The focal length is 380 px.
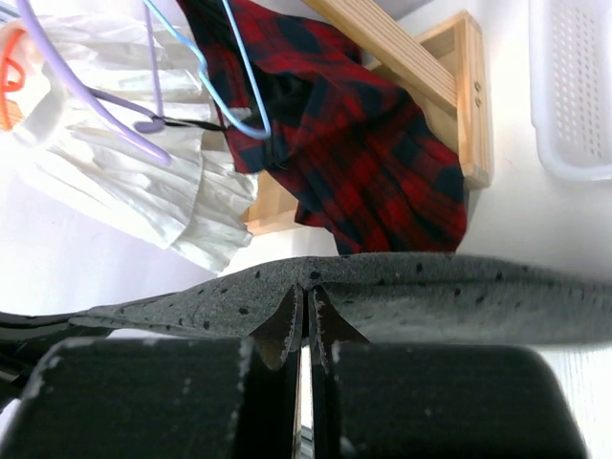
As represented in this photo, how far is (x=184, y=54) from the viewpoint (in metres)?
0.552

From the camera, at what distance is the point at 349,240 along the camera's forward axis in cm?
50.9

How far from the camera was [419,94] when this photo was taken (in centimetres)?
51.0

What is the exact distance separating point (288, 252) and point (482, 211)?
1.255ft

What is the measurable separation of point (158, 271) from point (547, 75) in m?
0.810

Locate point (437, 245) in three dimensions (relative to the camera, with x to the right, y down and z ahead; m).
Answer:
(0.168, 0.044, 0.514)

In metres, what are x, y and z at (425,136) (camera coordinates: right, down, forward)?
(0.145, -0.101, 0.500)

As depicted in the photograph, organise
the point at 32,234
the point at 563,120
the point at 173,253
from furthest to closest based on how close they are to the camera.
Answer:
the point at 173,253, the point at 32,234, the point at 563,120

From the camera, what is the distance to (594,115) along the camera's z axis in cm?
36.9

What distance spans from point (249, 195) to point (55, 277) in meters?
0.453

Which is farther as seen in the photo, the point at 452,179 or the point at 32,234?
the point at 32,234

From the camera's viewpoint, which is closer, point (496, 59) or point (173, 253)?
point (496, 59)

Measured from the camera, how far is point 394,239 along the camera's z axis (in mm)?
520

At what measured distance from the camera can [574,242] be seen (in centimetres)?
41.0

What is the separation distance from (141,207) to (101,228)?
386 millimetres

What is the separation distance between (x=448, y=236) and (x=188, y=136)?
0.385 metres

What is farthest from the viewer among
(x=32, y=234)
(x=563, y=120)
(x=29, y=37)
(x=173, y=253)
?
(x=173, y=253)

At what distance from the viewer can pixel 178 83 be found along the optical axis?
0.518 metres

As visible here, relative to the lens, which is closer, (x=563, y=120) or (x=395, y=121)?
(x=563, y=120)

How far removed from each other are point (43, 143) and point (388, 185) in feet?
1.371

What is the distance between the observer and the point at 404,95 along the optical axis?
49.4 centimetres

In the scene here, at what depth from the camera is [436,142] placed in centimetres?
49.3

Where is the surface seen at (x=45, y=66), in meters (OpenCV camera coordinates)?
(-0.325, -0.172, 0.445)
